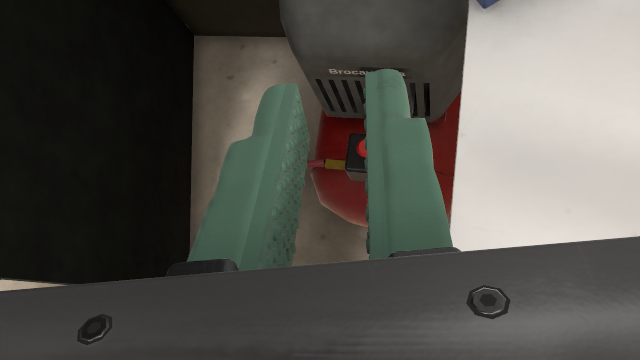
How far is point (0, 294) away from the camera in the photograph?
0.076 metres

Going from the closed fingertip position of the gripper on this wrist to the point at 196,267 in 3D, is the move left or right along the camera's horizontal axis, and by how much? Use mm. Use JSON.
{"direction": "left", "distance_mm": 26}

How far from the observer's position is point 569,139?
315 millimetres

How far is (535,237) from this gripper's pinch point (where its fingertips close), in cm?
20.6

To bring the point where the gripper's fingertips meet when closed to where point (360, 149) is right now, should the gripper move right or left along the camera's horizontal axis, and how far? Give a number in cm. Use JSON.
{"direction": "right", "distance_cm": 5.3}

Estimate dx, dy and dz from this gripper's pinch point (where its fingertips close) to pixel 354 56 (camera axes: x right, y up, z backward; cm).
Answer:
(3.9, 13.5, -48.7)

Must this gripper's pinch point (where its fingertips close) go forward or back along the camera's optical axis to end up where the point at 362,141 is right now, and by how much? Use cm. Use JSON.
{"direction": "forward", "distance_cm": 56.7}

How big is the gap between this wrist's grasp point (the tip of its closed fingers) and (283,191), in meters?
0.046

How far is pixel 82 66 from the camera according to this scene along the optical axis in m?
0.943

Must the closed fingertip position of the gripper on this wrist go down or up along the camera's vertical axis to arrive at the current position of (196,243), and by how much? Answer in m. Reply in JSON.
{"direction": "down", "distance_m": 0.034}

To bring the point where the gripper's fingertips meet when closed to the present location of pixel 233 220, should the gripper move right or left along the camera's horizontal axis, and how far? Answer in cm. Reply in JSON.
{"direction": "left", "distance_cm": 2.2}

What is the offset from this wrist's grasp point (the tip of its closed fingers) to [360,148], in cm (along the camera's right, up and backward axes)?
(5.3, 2.3, -56.5)

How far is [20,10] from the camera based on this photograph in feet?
2.641

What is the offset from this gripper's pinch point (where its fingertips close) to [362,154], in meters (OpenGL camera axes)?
(0.056, 0.014, -0.564)

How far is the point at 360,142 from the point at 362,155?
0.063 ft

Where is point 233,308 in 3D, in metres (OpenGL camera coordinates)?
(-0.011, -0.017, -0.065)

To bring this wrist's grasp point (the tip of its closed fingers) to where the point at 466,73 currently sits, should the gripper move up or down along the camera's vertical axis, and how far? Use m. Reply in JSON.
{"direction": "up", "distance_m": 0.050}

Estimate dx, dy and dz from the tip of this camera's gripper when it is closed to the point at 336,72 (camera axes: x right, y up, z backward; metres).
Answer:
(0.017, 0.124, -0.530)
